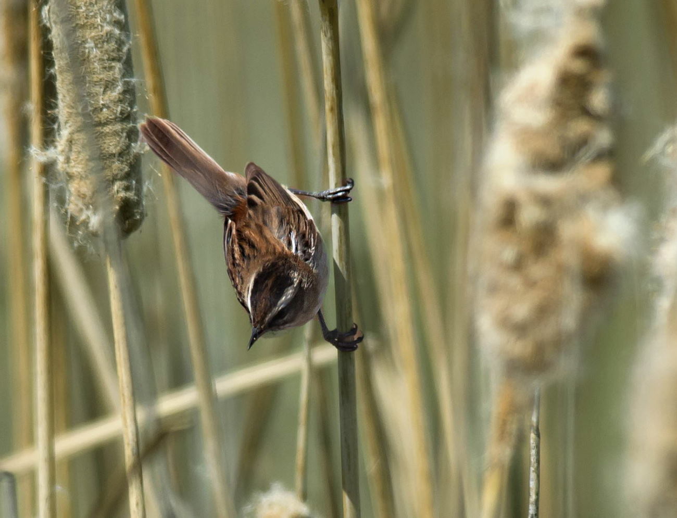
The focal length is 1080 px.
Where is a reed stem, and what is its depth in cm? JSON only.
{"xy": [126, 383], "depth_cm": 45.1}
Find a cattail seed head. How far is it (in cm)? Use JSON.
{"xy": [550, 207], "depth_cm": 45.5}
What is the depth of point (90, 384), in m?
0.640
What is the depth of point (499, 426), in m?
0.460
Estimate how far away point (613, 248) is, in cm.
45.0
